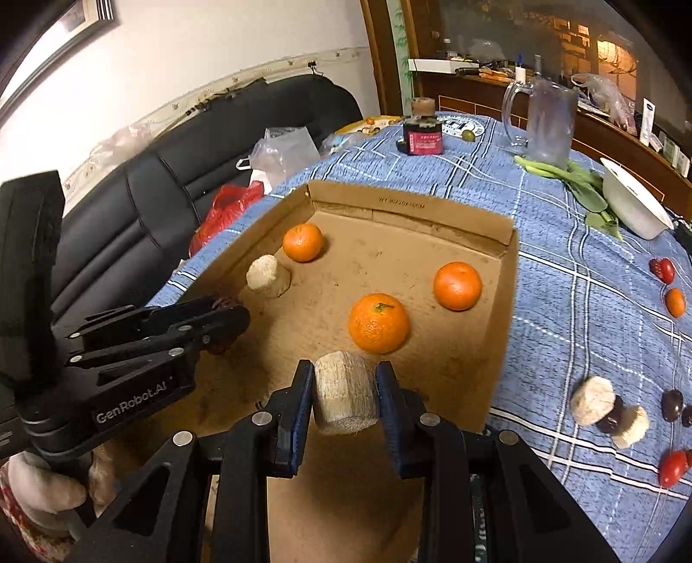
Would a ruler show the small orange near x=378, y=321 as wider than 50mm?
No.
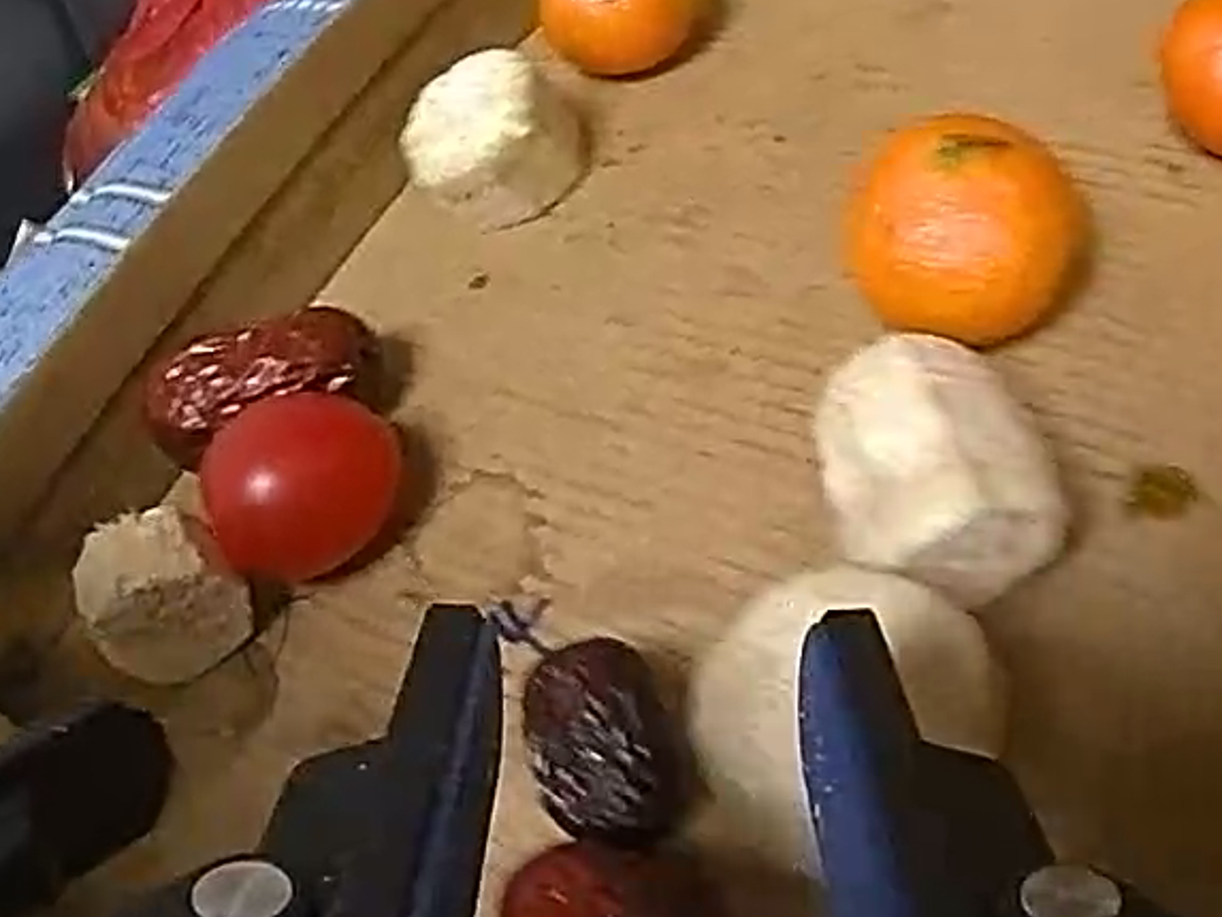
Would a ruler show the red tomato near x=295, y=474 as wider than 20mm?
Yes.
